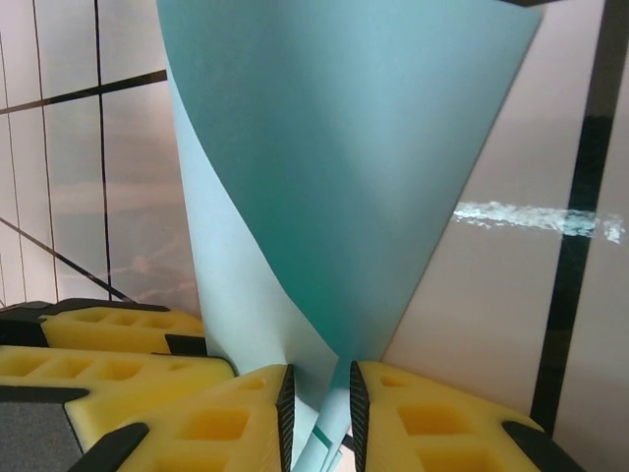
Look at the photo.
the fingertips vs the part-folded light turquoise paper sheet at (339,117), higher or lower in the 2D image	Lower.
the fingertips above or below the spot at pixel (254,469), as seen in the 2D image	Above.
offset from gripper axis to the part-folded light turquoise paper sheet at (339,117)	0.4 centimeters right and 5.8 centimeters up.
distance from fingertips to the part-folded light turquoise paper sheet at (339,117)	6.3 centimeters.
